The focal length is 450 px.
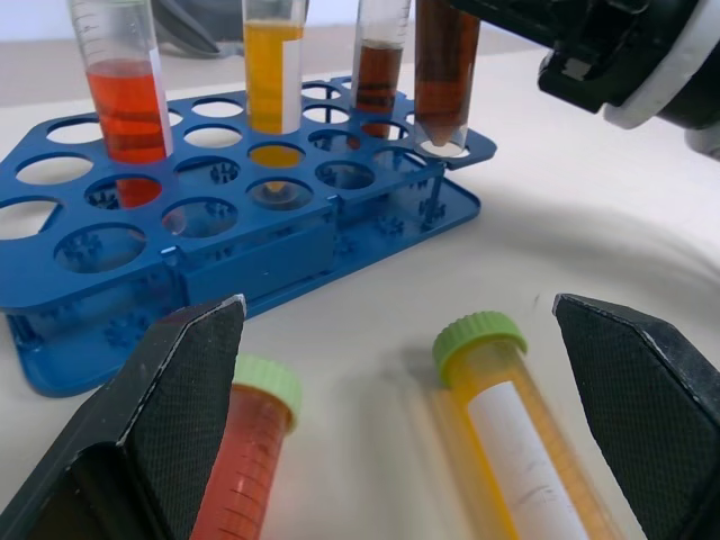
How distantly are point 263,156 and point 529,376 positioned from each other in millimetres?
158

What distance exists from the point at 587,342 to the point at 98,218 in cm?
16.1

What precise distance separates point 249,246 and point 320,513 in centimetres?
9.5

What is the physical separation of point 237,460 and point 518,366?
0.094 metres

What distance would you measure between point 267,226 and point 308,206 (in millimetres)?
21

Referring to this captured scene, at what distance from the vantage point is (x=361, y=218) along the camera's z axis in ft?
0.825

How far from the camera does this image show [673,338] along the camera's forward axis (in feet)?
0.233

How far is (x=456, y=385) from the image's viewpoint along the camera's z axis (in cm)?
15.7

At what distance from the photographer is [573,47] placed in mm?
157

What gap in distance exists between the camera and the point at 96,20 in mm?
157

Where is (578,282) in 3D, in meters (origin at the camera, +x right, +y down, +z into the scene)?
(0.113, 0.006, 0.229)

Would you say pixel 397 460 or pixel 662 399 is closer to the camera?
pixel 662 399

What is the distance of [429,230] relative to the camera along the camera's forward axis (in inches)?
9.75

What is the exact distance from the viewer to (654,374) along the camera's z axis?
67 millimetres

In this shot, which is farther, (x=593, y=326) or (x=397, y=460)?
(x=397, y=460)

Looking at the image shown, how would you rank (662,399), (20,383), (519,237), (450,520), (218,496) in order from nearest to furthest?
(662,399) → (218,496) → (450,520) → (20,383) → (519,237)

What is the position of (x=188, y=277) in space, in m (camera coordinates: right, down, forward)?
(-0.061, 0.002, 0.156)

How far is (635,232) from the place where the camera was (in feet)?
0.897

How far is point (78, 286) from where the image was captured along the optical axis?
0.134 meters

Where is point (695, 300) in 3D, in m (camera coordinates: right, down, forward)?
(0.171, 0.015, 0.225)

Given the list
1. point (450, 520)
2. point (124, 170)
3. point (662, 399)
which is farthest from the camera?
point (124, 170)

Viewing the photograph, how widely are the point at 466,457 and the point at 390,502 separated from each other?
32 mm

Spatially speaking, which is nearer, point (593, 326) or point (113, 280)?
point (593, 326)
